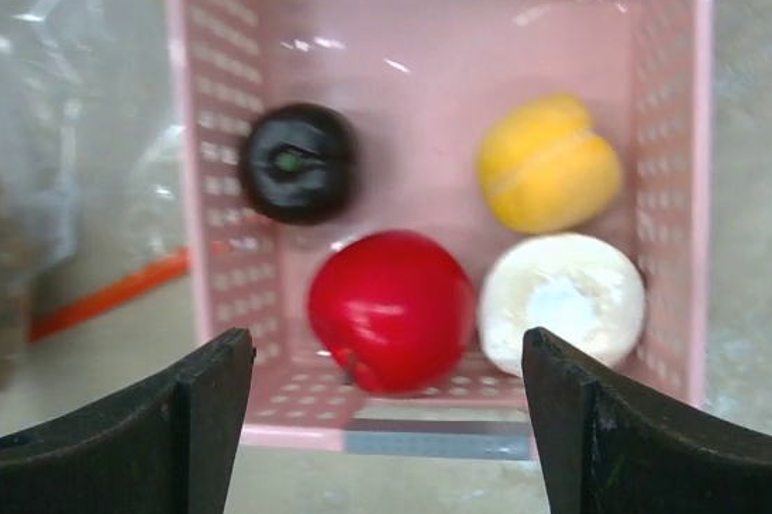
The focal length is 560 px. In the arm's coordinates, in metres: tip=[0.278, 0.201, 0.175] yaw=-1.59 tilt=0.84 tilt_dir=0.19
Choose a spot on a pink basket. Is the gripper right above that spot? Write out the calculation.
Pink basket: pixel (424, 45)
Going straight down, the gripper lands at: (438, 301)
Offset right in the image ≈ -0.014 m
Offset up in the image ≈ 0.129 m
Image right, in the arm's axes = (cos(yaw), sin(yaw)) = (cos(-1.59), sin(-1.59)) = (-0.019, -1.000)
Image up, in the arm's axes = (-sin(yaw), cos(yaw)) = (1.000, -0.019)
Move = offset right · image right + offset up · image up = -0.014 · (-0.019, -1.000) + 0.129 · (1.000, -0.019) = (0.129, 0.012) m
Target = tip + move = (0.278, 0.201) + (0.129, 0.012) = (0.407, 0.213) m
Distance to move = √(0.129² + 0.012²) = 0.130 m
Lined up (within 0.02 m)? 0.130 ≥ 0.02, so no
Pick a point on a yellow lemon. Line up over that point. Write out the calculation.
Yellow lemon: pixel (548, 175)
Going straight down, the gripper lands at: (438, 301)
Offset right in the image ≈ 0.047 m
Offset up in the image ≈ 0.054 m
Image right, in the arm's axes = (cos(yaw), sin(yaw)) = (cos(-1.59), sin(-1.59)) = (-0.019, -1.000)
Image up, in the arm's axes = (-sin(yaw), cos(yaw)) = (1.000, -0.019)
Move = offset right · image right + offset up · image up = 0.047 · (-0.019, -1.000) + 0.054 · (1.000, -0.019) = (0.053, -0.048) m
Target = tip + move = (0.278, 0.201) + (0.053, -0.048) = (0.331, 0.153) m
Distance to move = √(0.053² + (-0.048)²) = 0.072 m
Lined up before the move (within 0.02 m)? 0.072 ≥ 0.02, so no
